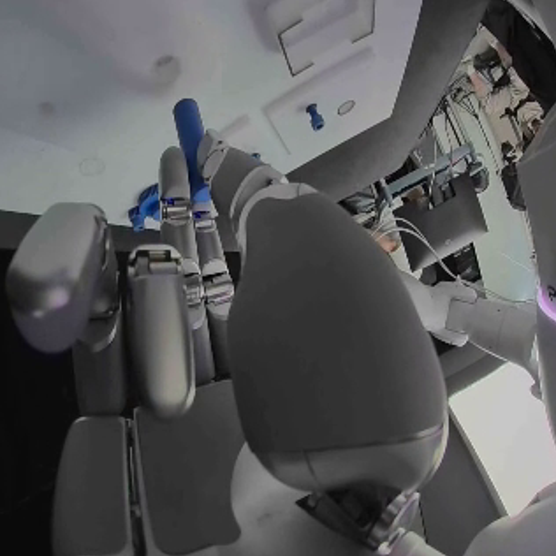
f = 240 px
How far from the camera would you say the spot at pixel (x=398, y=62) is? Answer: 19.3 cm
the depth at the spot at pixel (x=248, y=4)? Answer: 9.7 cm
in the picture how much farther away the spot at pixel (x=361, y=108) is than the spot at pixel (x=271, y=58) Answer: 10.7 cm
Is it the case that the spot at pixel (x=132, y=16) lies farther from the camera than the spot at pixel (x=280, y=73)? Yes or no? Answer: No
